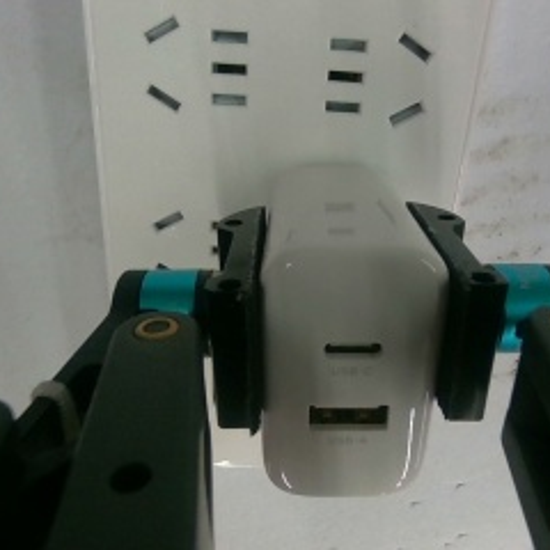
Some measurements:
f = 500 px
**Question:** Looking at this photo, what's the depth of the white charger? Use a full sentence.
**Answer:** The white charger lies at roughly 8.0 cm from the camera.

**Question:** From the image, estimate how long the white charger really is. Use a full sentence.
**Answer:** Lengthwise, the white charger comes in at around 7.0 cm.

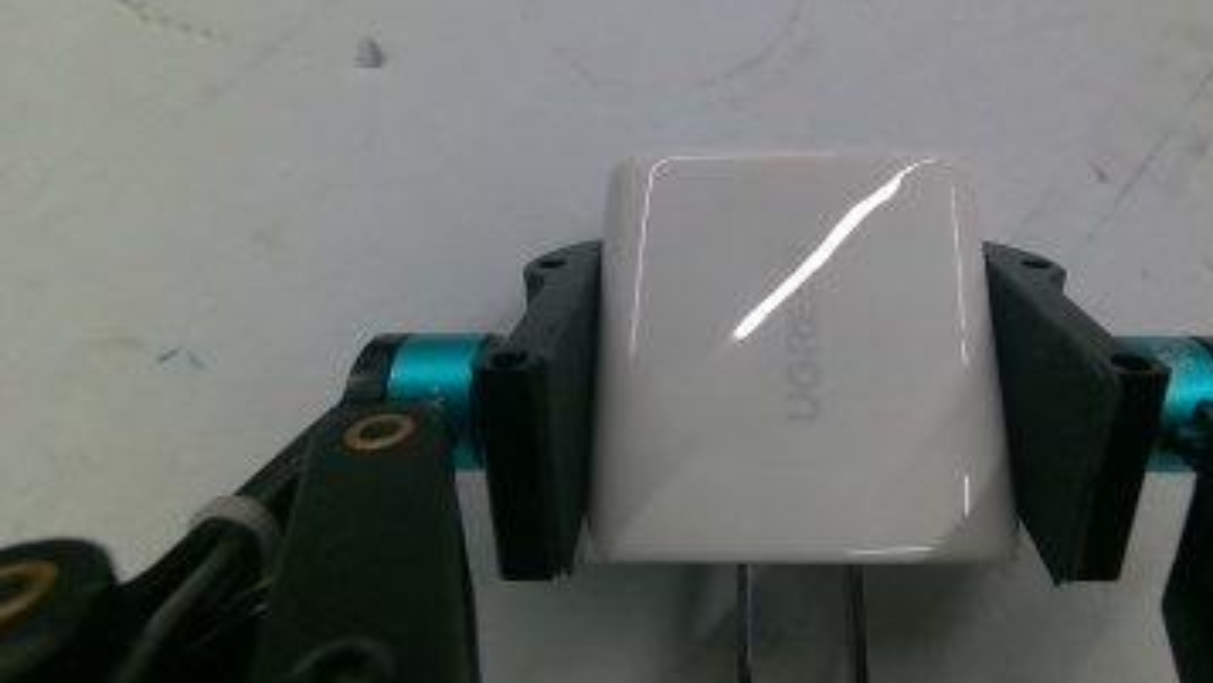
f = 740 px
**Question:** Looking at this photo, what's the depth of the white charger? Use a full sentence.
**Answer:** The white charger lies at roughly 7.0 cm from the camera.

